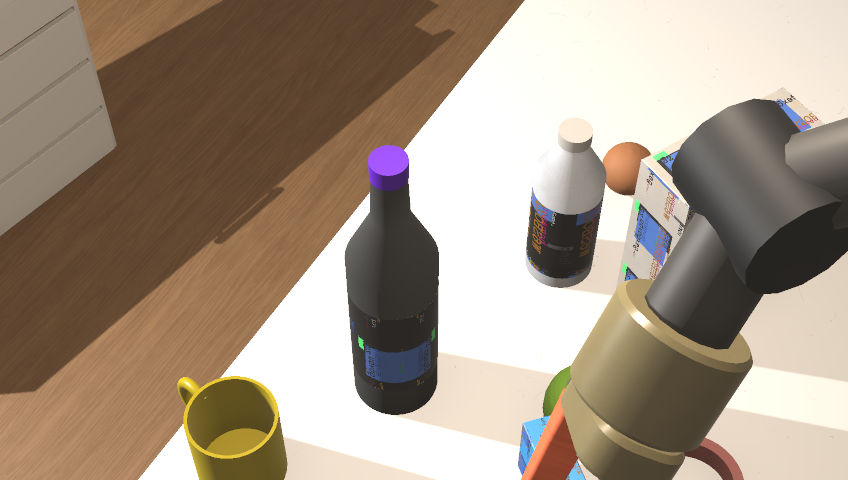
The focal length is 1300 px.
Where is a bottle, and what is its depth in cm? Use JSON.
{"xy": [393, 294], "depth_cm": 101.9}
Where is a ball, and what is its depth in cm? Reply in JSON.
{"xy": [624, 166], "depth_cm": 128.4}
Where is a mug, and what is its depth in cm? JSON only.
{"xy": [233, 429], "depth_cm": 115.0}
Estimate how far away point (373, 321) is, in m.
1.054
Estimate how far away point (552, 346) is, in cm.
121.0
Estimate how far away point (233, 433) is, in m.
1.149
